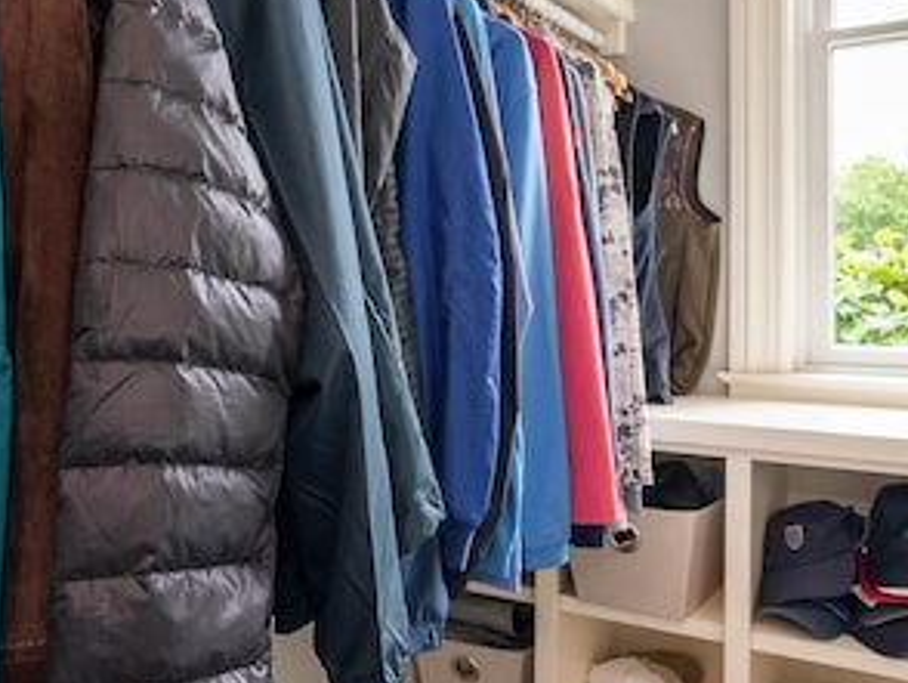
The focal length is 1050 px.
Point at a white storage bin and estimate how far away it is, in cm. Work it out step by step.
Location: (656, 564)
Endpoints: (579, 591), (724, 539)
Apparent size = √((724 - 579)² + (591 - 539)²) = 154 px
True size ≈ 21.1 cm
Depth = focal length × true size / apparent size = 1050 × 21.1 / 154 = 143.9 cm
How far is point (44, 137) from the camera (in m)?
0.72
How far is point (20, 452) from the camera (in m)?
0.70
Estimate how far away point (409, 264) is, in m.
1.01
